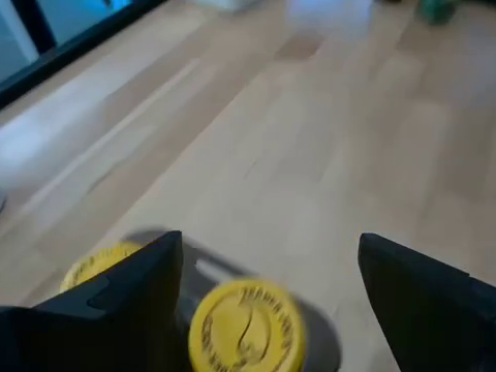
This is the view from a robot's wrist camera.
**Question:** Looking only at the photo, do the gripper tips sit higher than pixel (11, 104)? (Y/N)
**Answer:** N

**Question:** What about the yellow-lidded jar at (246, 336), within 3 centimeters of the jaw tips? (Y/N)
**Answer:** N

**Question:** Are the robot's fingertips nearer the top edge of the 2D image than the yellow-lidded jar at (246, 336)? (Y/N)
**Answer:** Y

